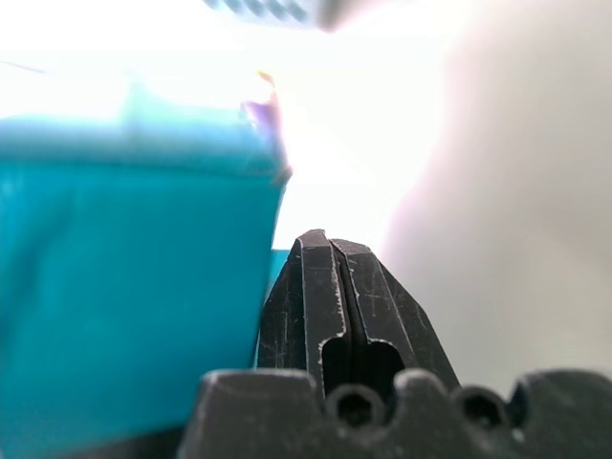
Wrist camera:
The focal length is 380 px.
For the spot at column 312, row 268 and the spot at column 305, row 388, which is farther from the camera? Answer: spot at column 312, row 268
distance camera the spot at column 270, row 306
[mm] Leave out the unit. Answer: 68
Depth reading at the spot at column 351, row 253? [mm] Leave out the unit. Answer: 78
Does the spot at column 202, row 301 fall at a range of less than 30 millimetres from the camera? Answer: No
